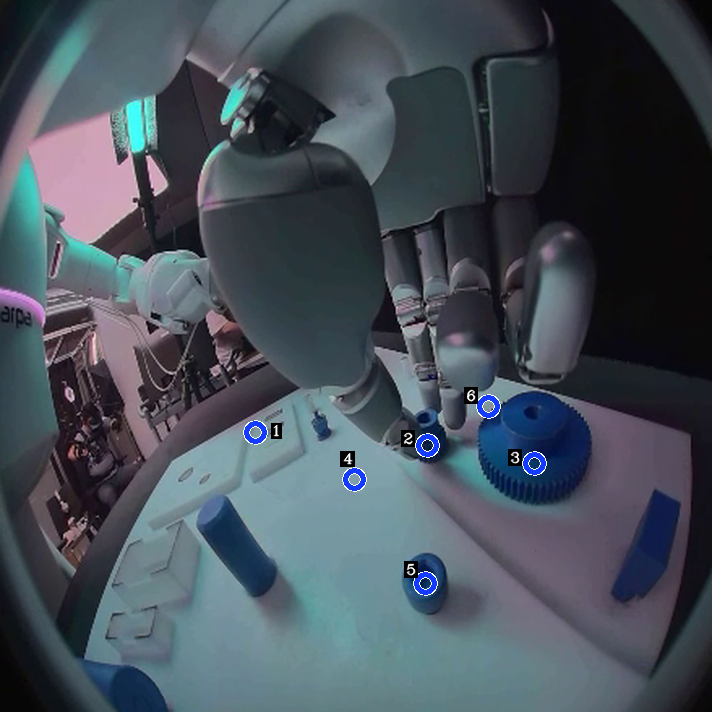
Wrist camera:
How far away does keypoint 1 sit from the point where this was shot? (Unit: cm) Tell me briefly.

I'd say 23.9 cm.

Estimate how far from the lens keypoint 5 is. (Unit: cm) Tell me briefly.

4.7 cm.

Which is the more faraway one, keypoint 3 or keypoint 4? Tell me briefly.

Keypoint 4 is further away.

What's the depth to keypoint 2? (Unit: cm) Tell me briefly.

11.3 cm.

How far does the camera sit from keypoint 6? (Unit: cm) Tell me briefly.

13.6 cm from the camera.

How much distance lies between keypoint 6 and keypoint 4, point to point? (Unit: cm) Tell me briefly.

Around 10.2 cm, point to point.

